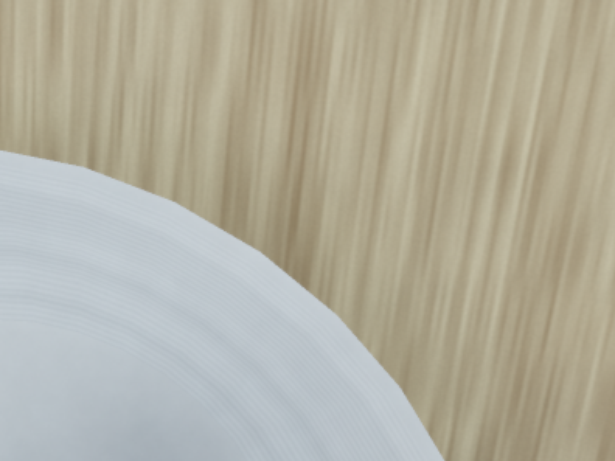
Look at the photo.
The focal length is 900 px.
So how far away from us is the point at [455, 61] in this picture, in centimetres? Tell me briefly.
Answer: The distance between the lens and the point at [455, 61] is 18.6 cm.
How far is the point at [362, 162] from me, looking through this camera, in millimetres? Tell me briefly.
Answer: In this image, the depth of the point at [362, 162] is roughly 195 mm.
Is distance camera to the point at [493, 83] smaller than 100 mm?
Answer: no
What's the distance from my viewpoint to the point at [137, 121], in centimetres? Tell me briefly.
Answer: The point at [137, 121] sits 19.9 cm from the camera.
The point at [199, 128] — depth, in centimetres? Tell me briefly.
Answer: In camera coordinates, the point at [199, 128] has a depth of 19.7 cm.
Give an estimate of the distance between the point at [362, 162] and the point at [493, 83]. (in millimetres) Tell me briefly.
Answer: The real-world distance between the point at [362, 162] and the point at [493, 83] is approximately 32 mm.
